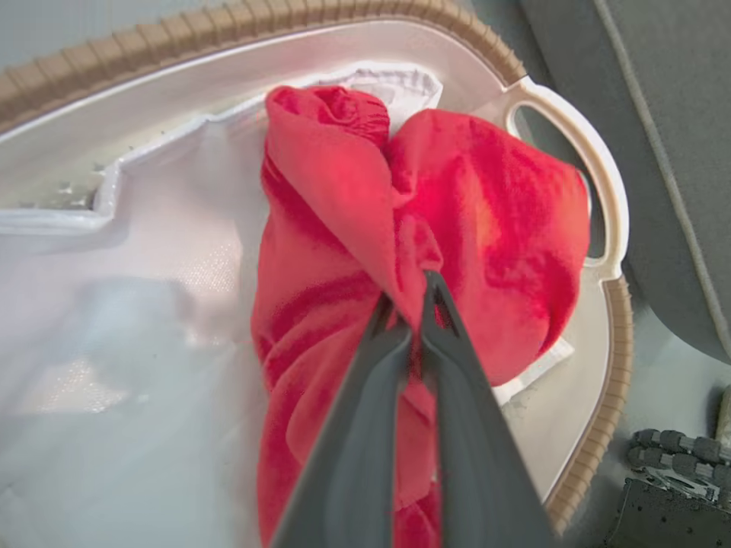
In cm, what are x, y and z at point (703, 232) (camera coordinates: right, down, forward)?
(29.7, -3.6, 29.0)

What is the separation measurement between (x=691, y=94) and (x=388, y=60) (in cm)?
25.4

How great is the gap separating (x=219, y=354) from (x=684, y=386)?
605mm

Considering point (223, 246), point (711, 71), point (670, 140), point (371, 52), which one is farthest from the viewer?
point (670, 140)

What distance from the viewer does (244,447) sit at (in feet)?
0.67

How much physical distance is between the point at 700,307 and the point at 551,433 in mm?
268

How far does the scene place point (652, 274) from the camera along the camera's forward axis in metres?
0.36

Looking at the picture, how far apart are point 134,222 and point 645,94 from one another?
36.6 centimetres

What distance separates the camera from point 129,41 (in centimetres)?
10.0

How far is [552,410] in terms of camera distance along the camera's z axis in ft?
0.68

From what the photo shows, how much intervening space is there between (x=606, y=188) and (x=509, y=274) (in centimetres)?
6.5

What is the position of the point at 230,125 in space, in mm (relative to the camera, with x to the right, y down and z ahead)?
(-54, -61, 154)

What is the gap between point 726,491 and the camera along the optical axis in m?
0.29

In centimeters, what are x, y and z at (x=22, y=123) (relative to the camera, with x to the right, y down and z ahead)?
(-8.9, -3.9, 10.0)

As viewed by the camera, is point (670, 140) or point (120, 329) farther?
point (670, 140)

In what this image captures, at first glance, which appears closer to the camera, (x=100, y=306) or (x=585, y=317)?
(x=100, y=306)

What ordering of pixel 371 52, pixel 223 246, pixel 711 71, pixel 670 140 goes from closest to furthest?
pixel 371 52 → pixel 223 246 → pixel 711 71 → pixel 670 140

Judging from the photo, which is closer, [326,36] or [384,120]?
[326,36]

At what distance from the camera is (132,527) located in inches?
6.90

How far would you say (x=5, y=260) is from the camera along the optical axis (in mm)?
126

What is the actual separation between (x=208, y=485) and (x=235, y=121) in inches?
6.87

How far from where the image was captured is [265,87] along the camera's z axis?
0.485ft

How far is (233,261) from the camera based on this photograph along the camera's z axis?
0.678 feet
